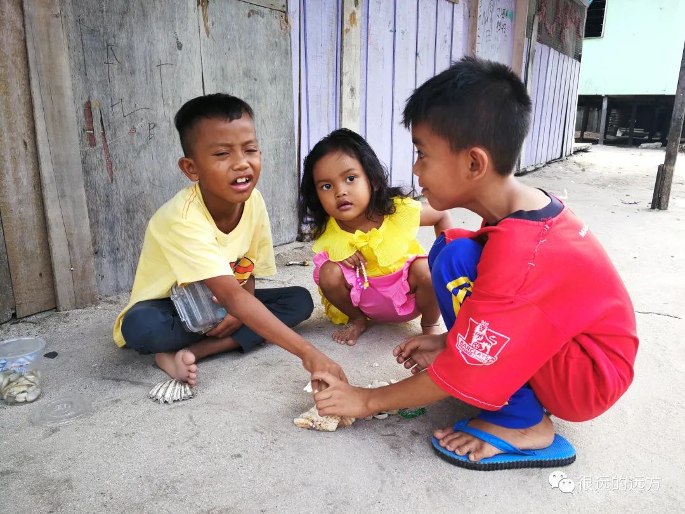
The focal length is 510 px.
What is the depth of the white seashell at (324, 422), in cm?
153.3
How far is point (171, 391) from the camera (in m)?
1.703
